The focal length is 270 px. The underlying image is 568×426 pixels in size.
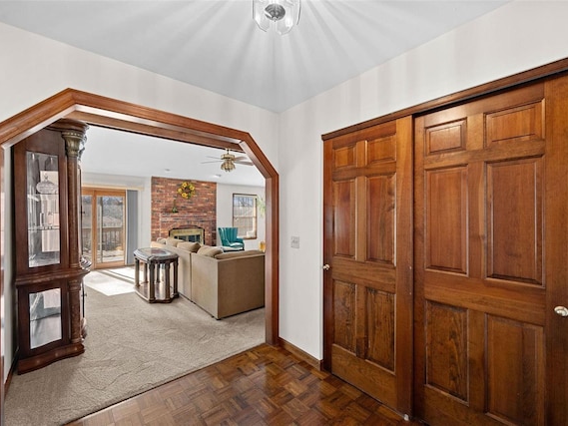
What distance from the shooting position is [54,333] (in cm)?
255

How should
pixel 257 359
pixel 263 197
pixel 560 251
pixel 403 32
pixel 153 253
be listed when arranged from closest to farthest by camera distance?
pixel 560 251
pixel 403 32
pixel 257 359
pixel 153 253
pixel 263 197

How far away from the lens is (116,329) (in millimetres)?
3200

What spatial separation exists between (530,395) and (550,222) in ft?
2.93

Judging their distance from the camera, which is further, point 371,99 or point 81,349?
point 81,349

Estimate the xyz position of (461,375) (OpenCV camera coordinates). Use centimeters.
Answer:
(107, 98, 163)

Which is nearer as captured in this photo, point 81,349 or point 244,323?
point 81,349

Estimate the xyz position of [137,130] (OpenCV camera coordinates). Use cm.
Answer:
(-127, -72, 234)

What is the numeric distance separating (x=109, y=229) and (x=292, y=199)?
20.5 feet

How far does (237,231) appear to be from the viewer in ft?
28.3

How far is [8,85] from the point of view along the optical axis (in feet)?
5.21

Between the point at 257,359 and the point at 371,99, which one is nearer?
the point at 371,99

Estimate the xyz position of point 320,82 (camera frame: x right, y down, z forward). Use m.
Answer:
(0.31, -1.09, 2.26)

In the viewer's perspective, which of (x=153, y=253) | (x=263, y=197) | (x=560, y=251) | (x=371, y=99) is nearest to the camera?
(x=560, y=251)

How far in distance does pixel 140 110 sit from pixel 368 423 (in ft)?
8.94

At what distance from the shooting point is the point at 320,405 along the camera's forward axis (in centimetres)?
195

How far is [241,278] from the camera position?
3734 mm

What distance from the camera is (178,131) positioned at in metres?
2.44

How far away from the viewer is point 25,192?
7.80 ft

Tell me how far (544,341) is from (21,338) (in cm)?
371

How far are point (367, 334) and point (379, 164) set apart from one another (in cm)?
131

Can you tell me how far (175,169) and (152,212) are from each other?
1.78 metres

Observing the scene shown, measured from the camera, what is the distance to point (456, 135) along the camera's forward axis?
65.0 inches
